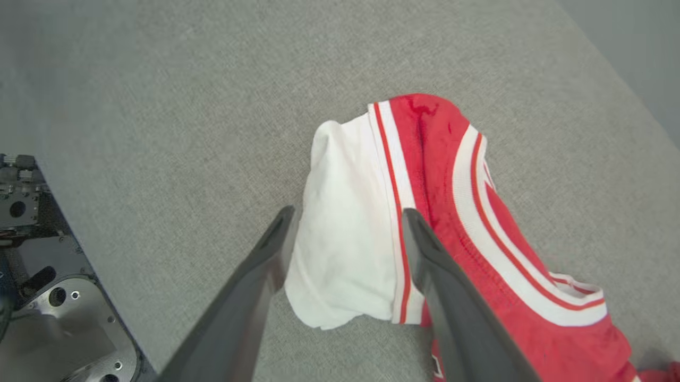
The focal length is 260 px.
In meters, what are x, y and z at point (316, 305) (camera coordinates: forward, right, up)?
(0.151, -0.013, -0.067)

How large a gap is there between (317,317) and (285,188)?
0.284 feet

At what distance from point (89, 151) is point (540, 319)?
0.334 meters

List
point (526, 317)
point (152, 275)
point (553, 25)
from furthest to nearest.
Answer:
point (553, 25)
point (152, 275)
point (526, 317)

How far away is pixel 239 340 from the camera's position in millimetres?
60

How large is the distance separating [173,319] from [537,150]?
0.299m

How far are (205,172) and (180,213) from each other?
0.111 ft

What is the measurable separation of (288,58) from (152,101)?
108 mm

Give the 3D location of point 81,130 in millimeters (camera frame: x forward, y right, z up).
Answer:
(195, -201, 46)

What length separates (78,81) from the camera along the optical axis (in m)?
0.198

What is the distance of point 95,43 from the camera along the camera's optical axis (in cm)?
20.0

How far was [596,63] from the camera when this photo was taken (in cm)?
23.5

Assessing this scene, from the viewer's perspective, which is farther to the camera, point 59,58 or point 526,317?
point 59,58

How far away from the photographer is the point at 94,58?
0.653 feet

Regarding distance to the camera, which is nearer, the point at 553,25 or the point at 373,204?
the point at 373,204

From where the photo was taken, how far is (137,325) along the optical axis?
0.183 metres

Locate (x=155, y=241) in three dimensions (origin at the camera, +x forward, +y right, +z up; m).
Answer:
(0.184, -0.131, -0.037)

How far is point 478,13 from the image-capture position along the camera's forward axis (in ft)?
0.720

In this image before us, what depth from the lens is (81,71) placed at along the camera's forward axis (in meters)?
0.199

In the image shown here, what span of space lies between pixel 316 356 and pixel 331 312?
0.046m

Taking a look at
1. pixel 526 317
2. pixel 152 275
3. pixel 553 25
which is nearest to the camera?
pixel 526 317

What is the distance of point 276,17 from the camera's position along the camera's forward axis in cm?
20.2

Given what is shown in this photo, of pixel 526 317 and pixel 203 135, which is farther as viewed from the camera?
pixel 203 135
